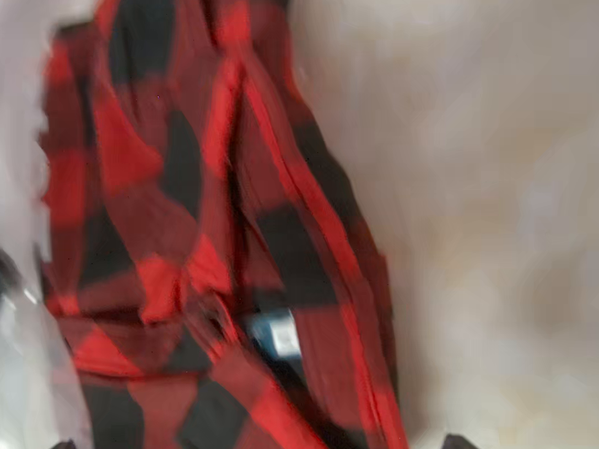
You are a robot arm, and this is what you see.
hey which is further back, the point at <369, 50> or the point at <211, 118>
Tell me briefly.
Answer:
the point at <369, 50>
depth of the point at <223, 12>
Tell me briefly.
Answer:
Its depth is about 0.154 metres.
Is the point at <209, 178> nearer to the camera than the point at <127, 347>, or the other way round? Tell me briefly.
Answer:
The nearer one is the point at <209, 178>.
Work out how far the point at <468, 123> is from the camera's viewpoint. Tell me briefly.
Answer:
Roughly 0.152 metres from the viewpoint.
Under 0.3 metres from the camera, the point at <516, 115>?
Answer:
Yes.
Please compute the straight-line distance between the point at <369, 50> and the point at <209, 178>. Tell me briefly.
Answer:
Around 0.086 metres, point to point.
